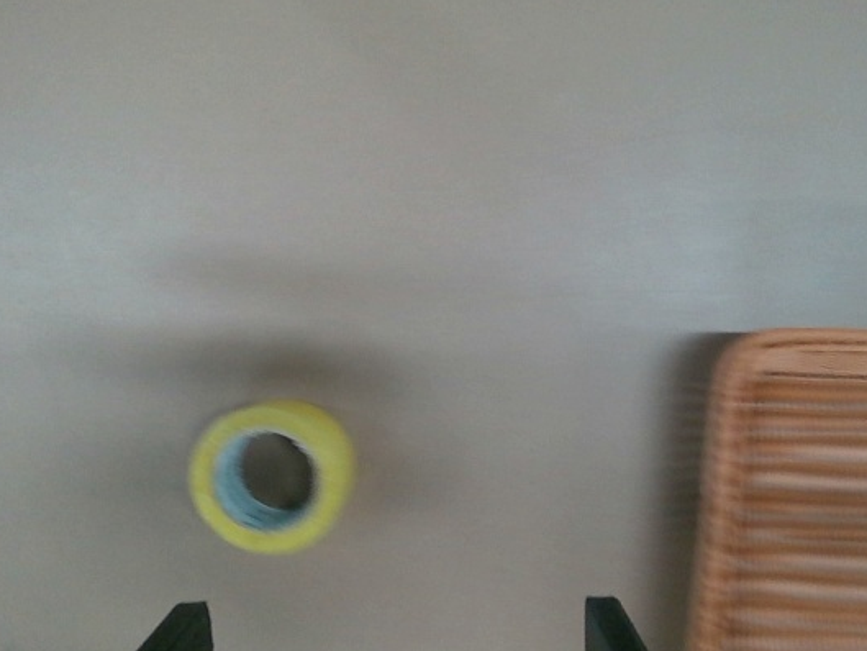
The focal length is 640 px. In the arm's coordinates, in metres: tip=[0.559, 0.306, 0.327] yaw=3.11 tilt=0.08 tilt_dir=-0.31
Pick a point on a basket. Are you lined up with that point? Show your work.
Basket: at (830, 525)
Where the gripper would land: (454, 417)
Gap right in the image ≈ 0.283 m
Gap up in the image ≈ -0.081 m
Image right, in the arm's axes = (cos(yaw), sin(yaw)) = (cos(3.11), sin(3.11)) = (-1.000, 0.032)
Image up, in the arm's axes = (-sin(yaw), cos(yaw)) = (-0.032, -1.000)
Move = gap right × image right + gap up × image up = 0.283 × (-1.000, 0.032) + (-0.081) × (-0.032, -1.000) = (-0.280, 0.090) m
New position = tip + move = (0.559, 0.306) + (-0.280, 0.090) = (0.279, 0.396) m
Distance to move = √((-0.280)² + 0.090²) = 0.294 m
Lined up (within 0.02 m)? 0.294 ≥ 0.02, so no
